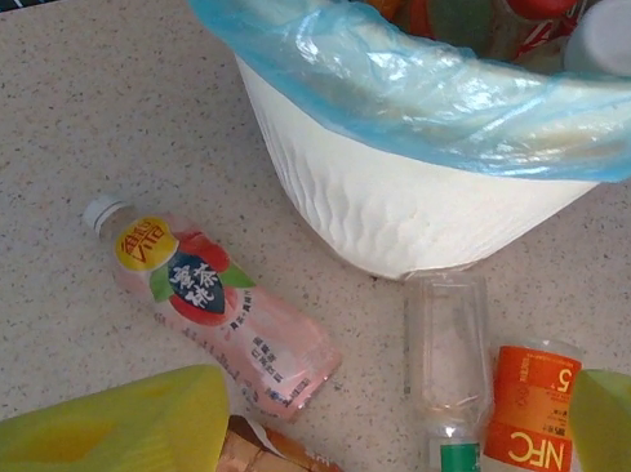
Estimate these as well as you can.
Operator: If my eyes are on the pink bottle at pixel <216, 302> and I'm where the camera is, should I glance left or right to spot the orange-label bottle at pixel <532, 424>? Answer in JSON.
Robot: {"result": "right"}
Operator: If the orange-label bottle at pixel <532, 424> were spun around to face directly away from the pink bottle at pixel <216, 302>, which side of the picture would it be facing, left or right? Answer in JSON.
Robot: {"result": "right"}
